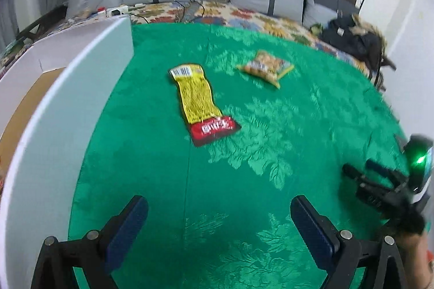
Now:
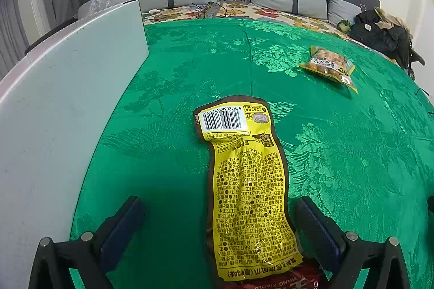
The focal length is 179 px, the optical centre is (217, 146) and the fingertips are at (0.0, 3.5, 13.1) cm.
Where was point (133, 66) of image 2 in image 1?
[123, 65]
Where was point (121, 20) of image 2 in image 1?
[117, 36]
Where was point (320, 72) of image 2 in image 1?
[252, 72]
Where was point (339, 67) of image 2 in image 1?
[268, 68]
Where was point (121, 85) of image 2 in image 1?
[115, 78]
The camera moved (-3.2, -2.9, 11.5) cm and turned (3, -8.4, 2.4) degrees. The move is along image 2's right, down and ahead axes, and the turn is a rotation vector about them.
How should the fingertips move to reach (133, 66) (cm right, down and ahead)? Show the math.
Match in image 1: (123, 65)
Lens distortion: too large to triangulate
Estimated depth ≈ 20.4 cm
Right of the camera ≈ -11.4 cm
Down from the camera ≈ -10.9 cm
From the fingertips = (right, down, depth) - fingertips = (-11.4, -10.9, 20.4) - (0.0, 3.5, 13.1) = (-11.4, -14.4, 7.3) cm
Would the fingertips close on that exact spot? no
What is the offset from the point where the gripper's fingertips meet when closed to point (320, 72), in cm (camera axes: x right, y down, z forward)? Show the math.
Match in image 1: (252, 72)
Lens distortion: too large to triangulate
Estimated depth ≈ 19.4 cm
Right of the camera ≈ 13.7 cm
Down from the camera ≈ -9.9 cm
From the fingertips = (right, down, depth) - fingertips = (13.7, -9.9, 19.4) - (0.0, 3.5, 13.1) = (13.7, -13.4, 6.3) cm
Would the fingertips close on that exact spot? no
